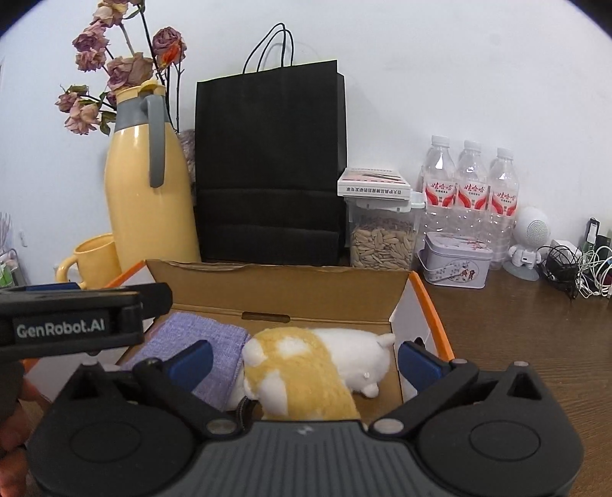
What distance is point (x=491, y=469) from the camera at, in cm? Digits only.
3.6
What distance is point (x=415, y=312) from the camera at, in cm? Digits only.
25.0
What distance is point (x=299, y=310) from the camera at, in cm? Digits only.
32.8
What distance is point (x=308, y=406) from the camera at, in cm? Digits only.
13.6
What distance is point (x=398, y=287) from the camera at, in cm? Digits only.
29.8
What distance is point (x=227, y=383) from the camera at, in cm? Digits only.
21.5
